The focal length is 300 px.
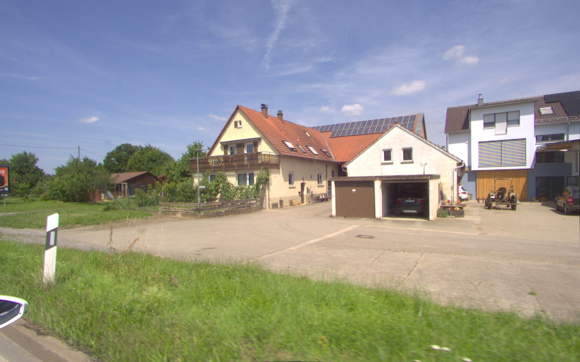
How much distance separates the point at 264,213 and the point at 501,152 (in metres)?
24.2

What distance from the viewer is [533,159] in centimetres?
2781

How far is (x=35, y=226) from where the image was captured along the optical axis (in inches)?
572

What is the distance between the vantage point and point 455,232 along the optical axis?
45.2ft

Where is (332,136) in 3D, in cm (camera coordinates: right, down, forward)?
(593, -684, 4205)

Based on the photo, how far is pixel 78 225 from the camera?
49.9ft

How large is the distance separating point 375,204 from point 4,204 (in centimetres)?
3968

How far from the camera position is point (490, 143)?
29.6 m

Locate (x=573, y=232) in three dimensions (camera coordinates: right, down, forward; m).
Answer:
(12.96, 2.02, 13.57)

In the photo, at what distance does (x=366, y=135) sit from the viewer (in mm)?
39369

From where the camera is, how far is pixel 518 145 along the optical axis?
2851 cm

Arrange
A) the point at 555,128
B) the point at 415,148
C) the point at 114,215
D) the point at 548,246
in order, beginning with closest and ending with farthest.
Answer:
the point at 548,246
the point at 114,215
the point at 415,148
the point at 555,128

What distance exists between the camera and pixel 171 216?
19.6 meters

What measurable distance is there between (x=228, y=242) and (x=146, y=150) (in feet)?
224

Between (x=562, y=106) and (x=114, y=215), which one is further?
(x=562, y=106)

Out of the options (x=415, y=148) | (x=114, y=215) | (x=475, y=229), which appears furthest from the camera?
(x=415, y=148)

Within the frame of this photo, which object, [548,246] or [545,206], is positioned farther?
[545,206]

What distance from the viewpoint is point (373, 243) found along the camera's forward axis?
1091 centimetres

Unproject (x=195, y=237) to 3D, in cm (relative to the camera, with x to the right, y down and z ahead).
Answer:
(-377, 194, 1180)

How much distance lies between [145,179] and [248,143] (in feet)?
111

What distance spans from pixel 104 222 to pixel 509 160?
34094mm

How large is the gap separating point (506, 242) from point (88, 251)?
572 inches

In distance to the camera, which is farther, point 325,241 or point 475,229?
point 475,229
